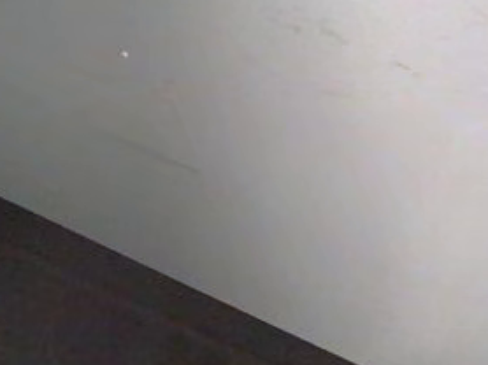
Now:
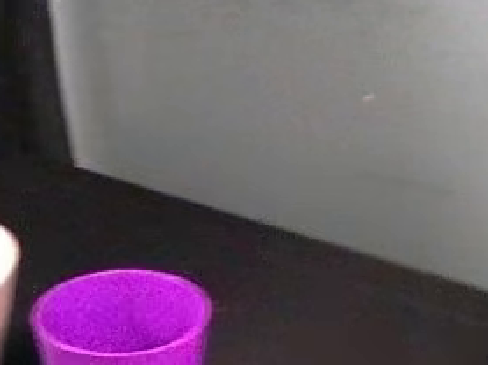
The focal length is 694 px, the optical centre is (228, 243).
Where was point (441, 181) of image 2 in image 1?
[186, 158]
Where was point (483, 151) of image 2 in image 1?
[232, 135]
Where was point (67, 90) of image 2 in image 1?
out of view
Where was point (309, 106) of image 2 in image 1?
[58, 49]
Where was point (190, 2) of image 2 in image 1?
out of view
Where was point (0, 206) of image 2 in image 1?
out of view
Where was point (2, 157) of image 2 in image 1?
out of view
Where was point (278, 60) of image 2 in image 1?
out of view
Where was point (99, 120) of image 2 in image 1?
out of view
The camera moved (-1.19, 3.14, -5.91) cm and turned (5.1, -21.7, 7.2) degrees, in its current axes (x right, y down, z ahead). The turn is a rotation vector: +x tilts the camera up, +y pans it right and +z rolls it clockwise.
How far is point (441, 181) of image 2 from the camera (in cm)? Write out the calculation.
In image 1: (186, 158)
Lens distortion: small
Without the rotation = (186, 158) rotated by (-5.1, 21.7, -7.2) degrees = (448, 207)
Disparity in y = 207 - 181 = 26 px
Pixels from centre = 207 - 243 = -36 px
Depth = (focal length × move down - pixels from centre × move ahead) / disparity = (694 × 3.14 - (-36) × (-5.91)) / 26 = (2179.16 - 212.76) / 26 = 1966.4 / 26 = 75.6 cm
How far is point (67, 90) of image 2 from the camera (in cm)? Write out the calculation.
In image 1: out of view, so can't triangulate
Estimated depth ≈ 106.6 cm
